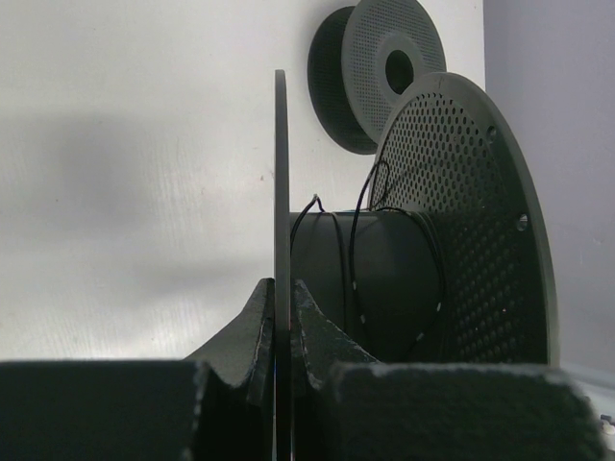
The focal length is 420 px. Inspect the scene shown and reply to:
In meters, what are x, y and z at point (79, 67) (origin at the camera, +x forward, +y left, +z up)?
(0.376, 0.210, 0.149)

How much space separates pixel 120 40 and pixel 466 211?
0.379m

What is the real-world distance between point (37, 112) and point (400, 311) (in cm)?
35.6

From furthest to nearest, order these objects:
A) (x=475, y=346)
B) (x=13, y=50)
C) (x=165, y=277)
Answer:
(x=165, y=277)
(x=13, y=50)
(x=475, y=346)

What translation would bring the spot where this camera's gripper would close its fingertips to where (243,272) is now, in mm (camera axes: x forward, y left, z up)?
(350, 68, -28)

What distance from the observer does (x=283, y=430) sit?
9.6 centimetres

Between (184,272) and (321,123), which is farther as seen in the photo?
(321,123)

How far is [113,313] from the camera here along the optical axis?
16.06 inches

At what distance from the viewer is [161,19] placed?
0.421 m

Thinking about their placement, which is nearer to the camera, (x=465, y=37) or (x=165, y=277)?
(x=165, y=277)

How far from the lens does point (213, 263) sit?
1.551 ft

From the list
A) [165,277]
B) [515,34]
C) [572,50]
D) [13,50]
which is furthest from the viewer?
[515,34]

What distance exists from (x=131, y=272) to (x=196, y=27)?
266mm

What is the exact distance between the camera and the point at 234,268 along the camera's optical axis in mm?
490

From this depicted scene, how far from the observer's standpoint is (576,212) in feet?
2.609

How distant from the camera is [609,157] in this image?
74.3cm

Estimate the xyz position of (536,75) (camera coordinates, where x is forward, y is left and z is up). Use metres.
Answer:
(0.800, -0.421, 0.286)

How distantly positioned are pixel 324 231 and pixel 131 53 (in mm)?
325

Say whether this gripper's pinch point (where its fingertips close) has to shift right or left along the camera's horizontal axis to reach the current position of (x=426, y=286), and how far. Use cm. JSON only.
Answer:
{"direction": "right", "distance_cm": 5.9}

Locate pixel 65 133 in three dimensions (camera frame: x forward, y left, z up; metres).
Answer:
(0.372, 0.220, 0.088)

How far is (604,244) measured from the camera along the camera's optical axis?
0.770 meters

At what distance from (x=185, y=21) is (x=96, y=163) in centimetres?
17.7

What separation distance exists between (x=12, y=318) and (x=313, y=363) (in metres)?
0.387

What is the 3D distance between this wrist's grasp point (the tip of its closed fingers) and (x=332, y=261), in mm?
46

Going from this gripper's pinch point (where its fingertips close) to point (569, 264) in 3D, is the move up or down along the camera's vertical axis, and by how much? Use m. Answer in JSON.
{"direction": "down", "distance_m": 0.042}

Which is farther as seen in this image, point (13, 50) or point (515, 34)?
point (515, 34)

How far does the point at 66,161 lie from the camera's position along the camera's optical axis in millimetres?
374
